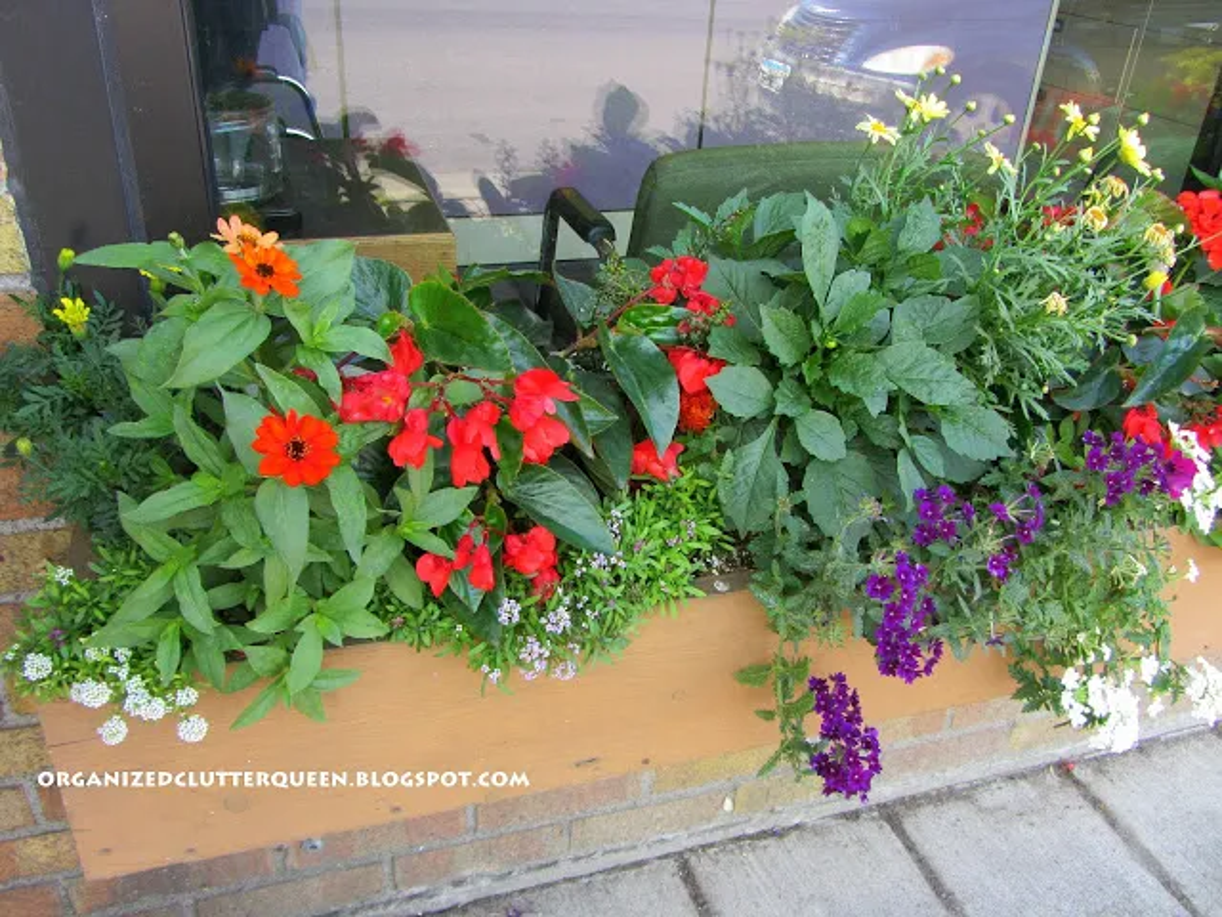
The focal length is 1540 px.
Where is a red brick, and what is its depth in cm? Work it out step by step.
Pixel: (380, 839)
Opposite edges: (289, 860), (464, 820)
Apparent span = √((464 − 289)² + (860 − 820)²) = 180 px
Actual span ≈ 19.9 cm
Depth = focal length × actual span / apparent span = 1540 × 19.9 / 180 = 170.3 cm
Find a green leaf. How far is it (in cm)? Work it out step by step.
Pixel: (644, 383)
Opposite edges: (604, 327), (673, 436)
Apparent span = √((673 − 604)² + (436 − 327)²) = 129 px
Actual span ≈ 11.9 cm
Depth = focal length × actual span / apparent span = 1540 × 11.9 / 129 = 142.1 cm
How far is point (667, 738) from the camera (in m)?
1.612
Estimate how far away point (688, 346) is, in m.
1.507
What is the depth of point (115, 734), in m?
1.357
